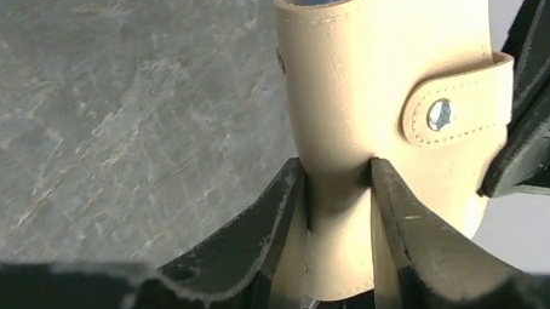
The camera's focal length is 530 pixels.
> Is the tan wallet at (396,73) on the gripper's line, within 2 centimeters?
No
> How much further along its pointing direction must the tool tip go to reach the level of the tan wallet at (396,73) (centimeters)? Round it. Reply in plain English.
Moving straight along its axis, the tool tip reaches the level of the tan wallet at (396,73) after 1 centimeter.
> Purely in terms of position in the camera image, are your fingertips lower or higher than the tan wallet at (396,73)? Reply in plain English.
In the camera image, the fingertips appear lower than the tan wallet at (396,73).
